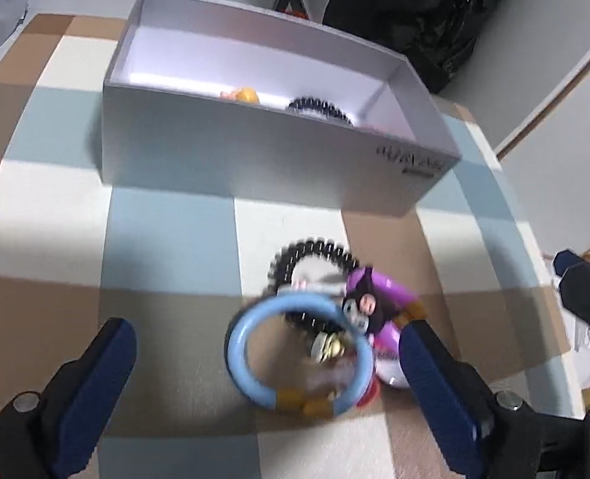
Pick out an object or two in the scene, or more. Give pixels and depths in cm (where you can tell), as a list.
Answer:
- black coil bracelet (310, 249)
- grey box (266, 160): 17.0 cm
- blue ring (259, 363)

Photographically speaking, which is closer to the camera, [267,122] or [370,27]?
[267,122]

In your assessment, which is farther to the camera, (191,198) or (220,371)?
(191,198)

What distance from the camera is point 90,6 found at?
0.86 metres

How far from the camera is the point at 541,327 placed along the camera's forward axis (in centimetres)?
24.3

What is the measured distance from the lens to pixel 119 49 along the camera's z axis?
0.422 ft

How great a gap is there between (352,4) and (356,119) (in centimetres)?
37.1

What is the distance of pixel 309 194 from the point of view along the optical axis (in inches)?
7.83

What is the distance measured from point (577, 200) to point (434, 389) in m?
0.78

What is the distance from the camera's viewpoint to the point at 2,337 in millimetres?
111

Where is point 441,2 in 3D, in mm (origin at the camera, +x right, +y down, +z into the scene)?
(201, -309, 392)

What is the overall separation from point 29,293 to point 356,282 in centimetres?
14.0

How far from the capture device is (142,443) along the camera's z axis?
0.12m

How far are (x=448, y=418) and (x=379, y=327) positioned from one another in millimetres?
68

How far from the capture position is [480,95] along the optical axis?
0.48m

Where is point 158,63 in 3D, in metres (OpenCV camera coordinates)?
(-0.085, -0.112, 0.205)

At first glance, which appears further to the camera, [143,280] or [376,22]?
[376,22]

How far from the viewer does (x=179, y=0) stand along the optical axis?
6.76 inches
